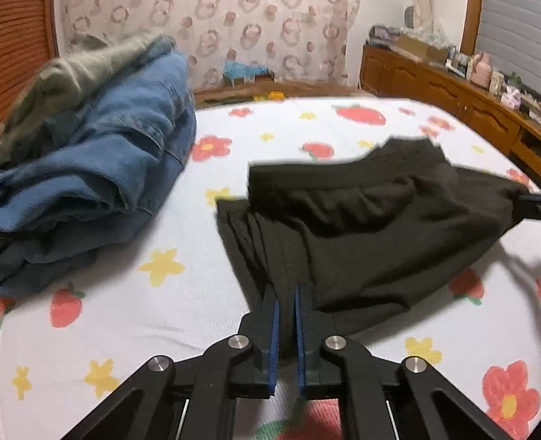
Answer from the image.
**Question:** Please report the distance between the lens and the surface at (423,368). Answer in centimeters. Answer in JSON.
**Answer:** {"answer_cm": 5.6}

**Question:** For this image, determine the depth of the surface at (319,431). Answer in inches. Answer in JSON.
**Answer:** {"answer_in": 3.4}

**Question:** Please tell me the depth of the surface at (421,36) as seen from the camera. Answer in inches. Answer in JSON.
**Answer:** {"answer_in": 49.3}

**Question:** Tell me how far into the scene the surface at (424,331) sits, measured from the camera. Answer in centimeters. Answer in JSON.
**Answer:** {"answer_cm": 11.7}

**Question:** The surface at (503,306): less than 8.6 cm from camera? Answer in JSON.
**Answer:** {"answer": false}

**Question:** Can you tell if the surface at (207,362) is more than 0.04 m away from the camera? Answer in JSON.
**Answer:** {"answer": true}

